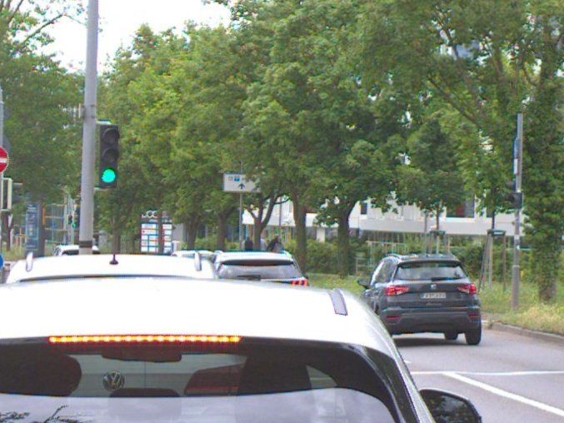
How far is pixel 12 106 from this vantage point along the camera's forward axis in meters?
64.9

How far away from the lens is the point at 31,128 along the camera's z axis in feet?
209

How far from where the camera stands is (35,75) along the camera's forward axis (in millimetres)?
65368

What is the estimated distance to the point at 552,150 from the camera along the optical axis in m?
65.2

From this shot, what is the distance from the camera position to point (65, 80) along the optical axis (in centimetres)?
6669

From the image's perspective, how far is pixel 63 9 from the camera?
75402 mm

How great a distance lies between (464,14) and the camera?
6299 centimetres

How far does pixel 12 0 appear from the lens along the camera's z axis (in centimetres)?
6631
